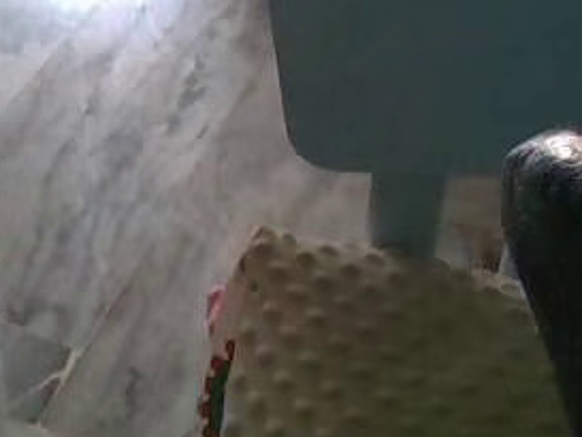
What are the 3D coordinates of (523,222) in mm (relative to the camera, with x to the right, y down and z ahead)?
(26, 0, 104)

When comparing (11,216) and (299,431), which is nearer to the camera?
(299,431)

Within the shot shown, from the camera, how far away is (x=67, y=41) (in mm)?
1318

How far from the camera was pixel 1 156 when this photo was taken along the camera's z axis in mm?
1163

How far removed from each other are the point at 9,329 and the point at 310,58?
64.4cm

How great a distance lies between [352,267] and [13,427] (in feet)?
1.770

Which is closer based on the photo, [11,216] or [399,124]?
[399,124]

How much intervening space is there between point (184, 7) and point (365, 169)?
91.3 centimetres

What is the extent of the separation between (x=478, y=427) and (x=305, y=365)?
94 millimetres

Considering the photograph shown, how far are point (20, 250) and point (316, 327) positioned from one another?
0.651 m

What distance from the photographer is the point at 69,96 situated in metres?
1.240

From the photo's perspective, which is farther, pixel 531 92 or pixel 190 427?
pixel 190 427

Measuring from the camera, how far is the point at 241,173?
1148 mm

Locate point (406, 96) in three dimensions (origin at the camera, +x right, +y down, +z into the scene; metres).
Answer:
(0.065, -0.070, 0.505)

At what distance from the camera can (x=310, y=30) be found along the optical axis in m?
0.479

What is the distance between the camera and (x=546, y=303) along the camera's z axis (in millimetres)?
100

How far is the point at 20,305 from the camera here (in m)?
1.013

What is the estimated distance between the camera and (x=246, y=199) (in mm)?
1119

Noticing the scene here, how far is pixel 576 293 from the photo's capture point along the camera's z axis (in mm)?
91

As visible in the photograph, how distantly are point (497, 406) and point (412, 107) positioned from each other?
16.7cm

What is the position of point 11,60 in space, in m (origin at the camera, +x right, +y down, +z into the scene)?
(-0.428, -0.241, 1.288)
